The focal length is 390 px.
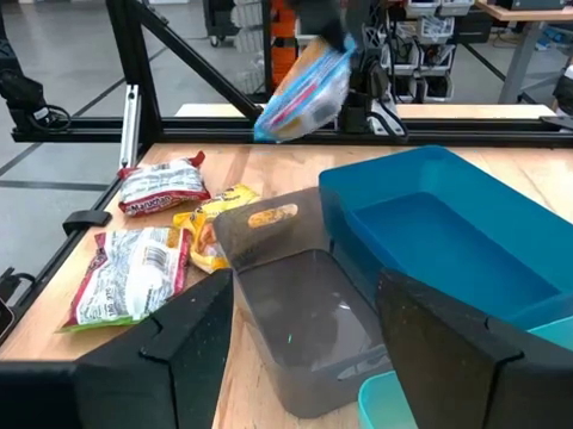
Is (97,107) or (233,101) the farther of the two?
(97,107)

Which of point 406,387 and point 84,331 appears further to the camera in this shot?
point 84,331

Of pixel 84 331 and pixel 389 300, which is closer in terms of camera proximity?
pixel 389 300

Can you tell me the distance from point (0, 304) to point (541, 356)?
1.418 feet

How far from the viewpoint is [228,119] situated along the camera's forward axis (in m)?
0.71

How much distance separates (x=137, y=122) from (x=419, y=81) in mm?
1880

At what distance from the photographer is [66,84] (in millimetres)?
3145

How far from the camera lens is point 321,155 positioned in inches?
25.16

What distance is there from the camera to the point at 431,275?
0.42 meters

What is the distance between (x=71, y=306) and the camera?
0.36 meters

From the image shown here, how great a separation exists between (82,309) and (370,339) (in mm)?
271

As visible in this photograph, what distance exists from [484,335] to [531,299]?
39.2 centimetres

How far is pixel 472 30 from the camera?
11.915 feet

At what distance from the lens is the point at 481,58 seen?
338.9cm

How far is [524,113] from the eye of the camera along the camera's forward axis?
2.368 feet

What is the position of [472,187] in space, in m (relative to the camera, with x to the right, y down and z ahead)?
(0.223, -0.032, 0.477)

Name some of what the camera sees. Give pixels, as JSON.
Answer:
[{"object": "blue-edged food packet", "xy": [302, 92]}]

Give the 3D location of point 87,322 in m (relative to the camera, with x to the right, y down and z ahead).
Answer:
(-0.186, 0.101, 0.350)
